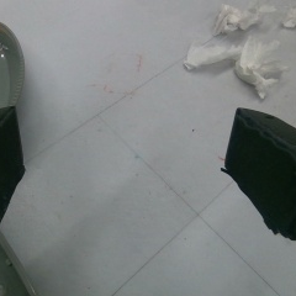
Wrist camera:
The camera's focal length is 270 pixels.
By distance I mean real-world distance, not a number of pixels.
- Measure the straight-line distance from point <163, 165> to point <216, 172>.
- 0.032m
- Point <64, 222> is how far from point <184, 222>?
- 0.067m
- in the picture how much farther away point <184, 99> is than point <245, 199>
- 0.035m
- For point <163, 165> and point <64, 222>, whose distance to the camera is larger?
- point <163, 165>
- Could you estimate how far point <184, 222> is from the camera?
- 0.154m
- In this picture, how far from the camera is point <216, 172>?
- 0.172m
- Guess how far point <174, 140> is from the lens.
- 0.181m
